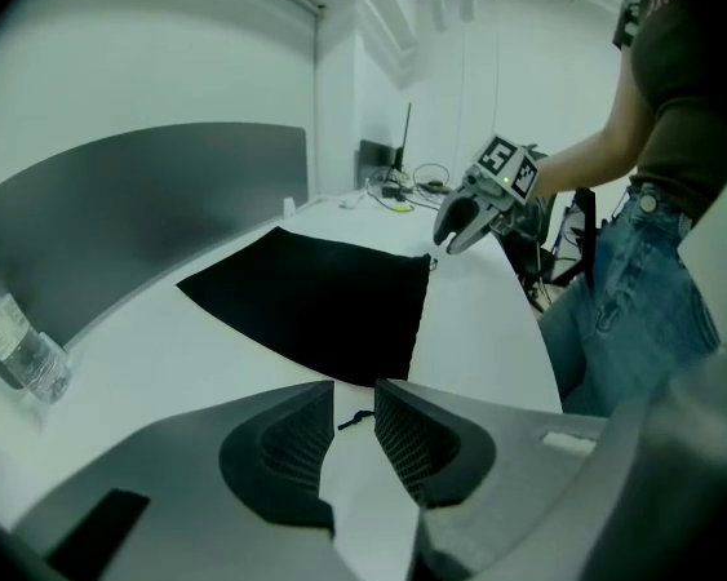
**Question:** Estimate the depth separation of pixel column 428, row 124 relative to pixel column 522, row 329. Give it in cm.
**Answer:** 113.7

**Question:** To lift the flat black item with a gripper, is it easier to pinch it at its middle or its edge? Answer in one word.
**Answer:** Edge

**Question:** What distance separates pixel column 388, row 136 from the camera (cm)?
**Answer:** 126.5

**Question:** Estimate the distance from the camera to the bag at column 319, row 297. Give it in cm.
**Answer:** 24.4

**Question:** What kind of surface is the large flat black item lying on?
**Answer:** It is lying on a smooth white tabletop.

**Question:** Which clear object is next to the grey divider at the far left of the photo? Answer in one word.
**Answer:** Bottle

